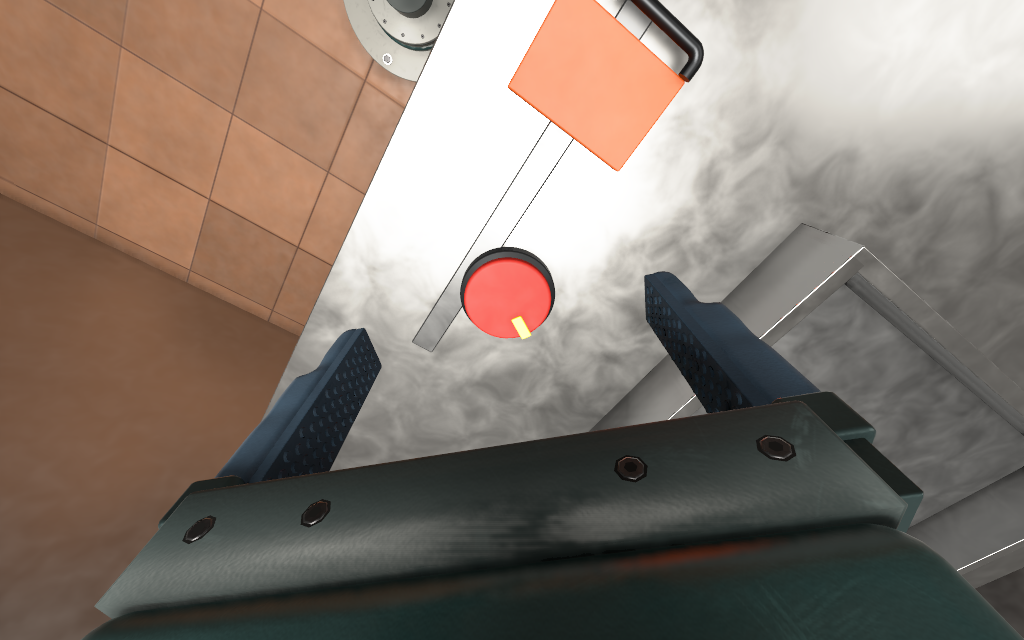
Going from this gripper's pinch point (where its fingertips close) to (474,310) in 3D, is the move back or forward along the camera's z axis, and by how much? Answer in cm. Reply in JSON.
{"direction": "forward", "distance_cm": 28.3}

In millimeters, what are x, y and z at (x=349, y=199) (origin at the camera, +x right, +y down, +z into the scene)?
(-541, -401, 1261)

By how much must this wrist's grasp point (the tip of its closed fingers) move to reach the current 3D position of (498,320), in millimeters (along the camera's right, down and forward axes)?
(-13, -1, 290)

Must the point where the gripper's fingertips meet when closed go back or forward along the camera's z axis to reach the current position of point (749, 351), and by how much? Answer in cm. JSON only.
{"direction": "back", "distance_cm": 6.1}

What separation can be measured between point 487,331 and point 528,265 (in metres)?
0.095

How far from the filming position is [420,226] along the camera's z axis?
423mm

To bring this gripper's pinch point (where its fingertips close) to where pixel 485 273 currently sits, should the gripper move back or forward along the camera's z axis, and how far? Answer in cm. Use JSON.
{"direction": "forward", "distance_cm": 26.2}

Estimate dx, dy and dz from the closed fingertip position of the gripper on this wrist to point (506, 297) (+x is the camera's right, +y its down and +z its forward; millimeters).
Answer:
(-3, -27, 276)

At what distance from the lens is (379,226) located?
1.388 ft

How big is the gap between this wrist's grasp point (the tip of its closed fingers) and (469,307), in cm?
28.6

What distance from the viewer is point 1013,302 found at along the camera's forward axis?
47.3 cm

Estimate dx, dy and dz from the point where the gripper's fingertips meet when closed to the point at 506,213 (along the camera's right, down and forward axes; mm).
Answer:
(-3, -117, 260)

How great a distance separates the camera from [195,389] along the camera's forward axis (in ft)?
3.686

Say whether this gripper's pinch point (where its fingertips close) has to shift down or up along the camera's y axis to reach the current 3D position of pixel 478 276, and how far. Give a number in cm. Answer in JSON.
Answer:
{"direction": "up", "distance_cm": 4.9}

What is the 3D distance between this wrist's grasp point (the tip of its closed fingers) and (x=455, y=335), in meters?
0.346

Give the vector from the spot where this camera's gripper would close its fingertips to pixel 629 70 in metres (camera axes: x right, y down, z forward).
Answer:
(0.105, -0.218, 0.176)

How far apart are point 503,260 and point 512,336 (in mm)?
95

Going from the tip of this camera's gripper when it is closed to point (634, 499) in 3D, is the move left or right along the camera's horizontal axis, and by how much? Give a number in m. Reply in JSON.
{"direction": "right", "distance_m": 0.020}

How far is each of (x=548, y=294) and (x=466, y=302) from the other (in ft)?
0.307

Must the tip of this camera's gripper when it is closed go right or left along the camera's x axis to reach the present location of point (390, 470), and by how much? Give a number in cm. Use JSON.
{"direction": "left", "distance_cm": 1.8}
